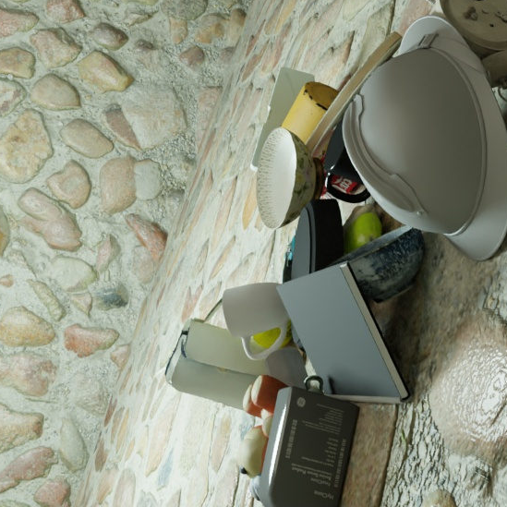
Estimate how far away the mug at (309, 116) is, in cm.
135.8
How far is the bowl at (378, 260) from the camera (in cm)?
91.7
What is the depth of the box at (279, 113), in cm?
146.4
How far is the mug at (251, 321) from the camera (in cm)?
119.4
